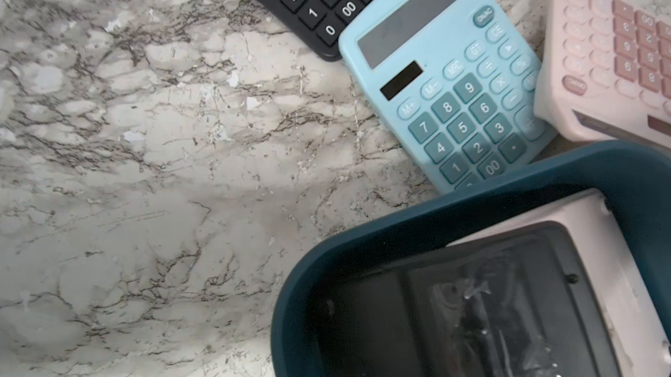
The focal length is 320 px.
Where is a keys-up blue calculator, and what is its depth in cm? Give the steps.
Position in the image: (445, 66)
Opposite edges: (381, 118), (520, 35)
Span in the image = sqrt((520 - 381)^2 + (118 - 35)^2) = 162 px
Actual span: about 12.2 cm
Depth = focal length * actual span / span in the image = 320 * 12.2 / 162 = 24.1 cm
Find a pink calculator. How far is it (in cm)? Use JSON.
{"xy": [608, 92], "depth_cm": 21.8}
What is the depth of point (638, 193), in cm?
19.1
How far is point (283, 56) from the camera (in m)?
0.248
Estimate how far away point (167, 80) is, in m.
0.241
